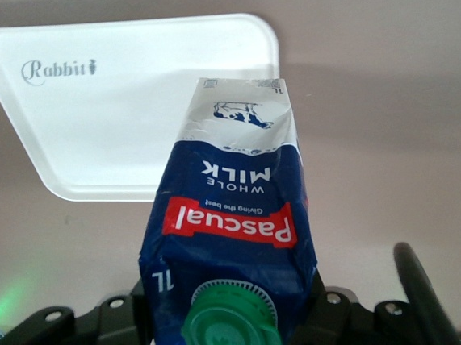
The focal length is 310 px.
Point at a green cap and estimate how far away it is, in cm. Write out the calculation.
Location: (229, 323)
Edge pixels: (188, 313), (272, 313)
Size in pixels = 272 - 188 = 84 px
Actual size ≈ 3.0 cm
Depth = focal length · actual size / size in pixels = 310 · 3.0 / 84 = 11.1 cm
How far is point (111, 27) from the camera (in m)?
0.296
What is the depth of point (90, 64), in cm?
31.7
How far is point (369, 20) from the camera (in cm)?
28.5
